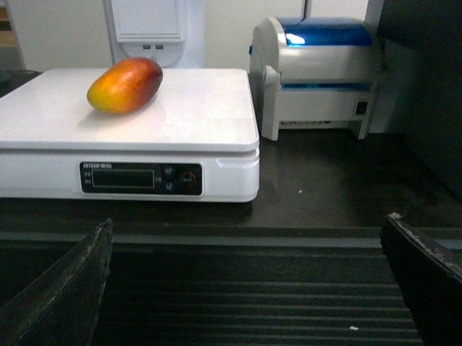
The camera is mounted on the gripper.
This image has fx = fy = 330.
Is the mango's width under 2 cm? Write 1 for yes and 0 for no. 0
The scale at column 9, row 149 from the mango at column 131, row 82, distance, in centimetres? 15.0 cm or so.
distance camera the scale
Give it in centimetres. Looks like 35.8 cm.
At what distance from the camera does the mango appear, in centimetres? Its depth is about 38.3 cm.
